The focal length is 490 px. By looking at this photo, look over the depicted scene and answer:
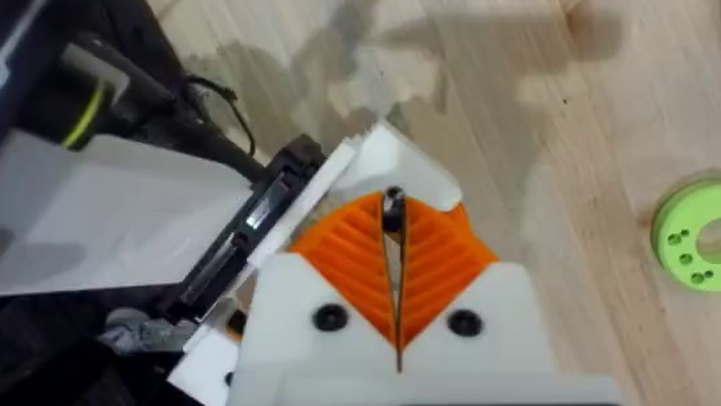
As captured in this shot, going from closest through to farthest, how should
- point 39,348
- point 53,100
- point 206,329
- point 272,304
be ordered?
1. point 53,100
2. point 272,304
3. point 206,329
4. point 39,348

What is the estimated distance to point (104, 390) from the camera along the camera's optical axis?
1832 millimetres

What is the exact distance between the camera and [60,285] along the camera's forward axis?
0.17 meters

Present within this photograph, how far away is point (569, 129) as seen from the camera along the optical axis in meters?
0.37

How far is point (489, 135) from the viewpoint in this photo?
38.0 cm

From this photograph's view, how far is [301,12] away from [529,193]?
0.758ft

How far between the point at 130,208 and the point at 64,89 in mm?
66

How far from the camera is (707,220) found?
1.148 ft

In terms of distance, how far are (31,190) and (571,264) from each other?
0.38 metres

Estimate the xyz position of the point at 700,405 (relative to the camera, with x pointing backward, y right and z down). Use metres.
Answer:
(-0.420, 0.305, 0.182)

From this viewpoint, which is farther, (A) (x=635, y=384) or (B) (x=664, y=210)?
(A) (x=635, y=384)

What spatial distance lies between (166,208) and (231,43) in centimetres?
24.7

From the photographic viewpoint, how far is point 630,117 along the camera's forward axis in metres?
0.36

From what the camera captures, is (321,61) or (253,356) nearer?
(253,356)

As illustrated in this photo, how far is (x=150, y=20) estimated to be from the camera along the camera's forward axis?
0.40 meters

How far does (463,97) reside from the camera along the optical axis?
374mm

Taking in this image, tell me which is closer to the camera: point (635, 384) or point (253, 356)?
point (253, 356)

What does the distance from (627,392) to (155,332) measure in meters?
1.60

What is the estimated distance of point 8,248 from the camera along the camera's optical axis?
0.15m

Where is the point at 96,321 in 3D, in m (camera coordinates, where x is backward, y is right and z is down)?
(-1.795, -0.938, 0.422)

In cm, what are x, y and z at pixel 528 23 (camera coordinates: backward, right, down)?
(-34.9, 12.4, -13.3)

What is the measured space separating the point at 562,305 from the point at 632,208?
0.10 meters

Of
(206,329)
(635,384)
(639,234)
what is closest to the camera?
(206,329)
